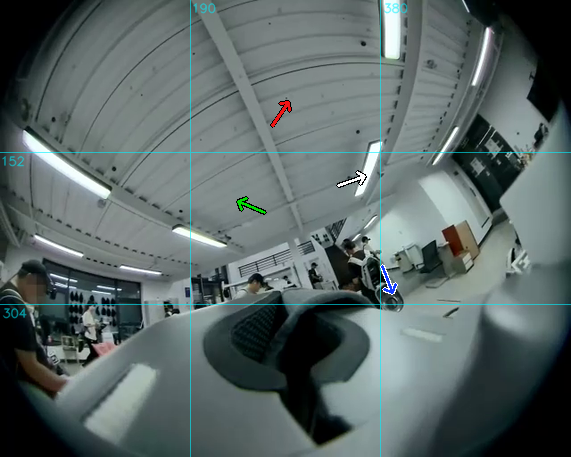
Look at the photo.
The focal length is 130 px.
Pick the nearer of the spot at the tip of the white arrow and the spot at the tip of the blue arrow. spot at the tip of the blue arrow
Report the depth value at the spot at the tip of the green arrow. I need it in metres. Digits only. 2.24
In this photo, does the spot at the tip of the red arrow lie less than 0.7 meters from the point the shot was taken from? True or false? False
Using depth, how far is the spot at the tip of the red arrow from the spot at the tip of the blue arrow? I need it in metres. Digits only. 2.63
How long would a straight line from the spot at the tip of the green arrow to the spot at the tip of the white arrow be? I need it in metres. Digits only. 2.12
